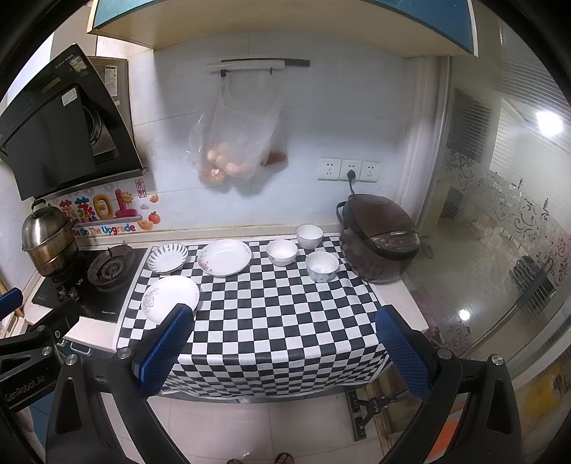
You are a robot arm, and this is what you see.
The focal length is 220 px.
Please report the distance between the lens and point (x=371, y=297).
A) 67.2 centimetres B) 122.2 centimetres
A
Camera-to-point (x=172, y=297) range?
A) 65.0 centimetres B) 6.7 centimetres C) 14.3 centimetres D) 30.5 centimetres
A
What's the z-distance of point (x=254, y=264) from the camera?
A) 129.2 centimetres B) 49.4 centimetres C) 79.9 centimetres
C
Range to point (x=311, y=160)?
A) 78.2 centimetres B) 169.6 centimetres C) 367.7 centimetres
A
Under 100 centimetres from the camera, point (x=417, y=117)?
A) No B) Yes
B
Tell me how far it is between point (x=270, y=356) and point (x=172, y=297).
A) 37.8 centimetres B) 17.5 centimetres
A
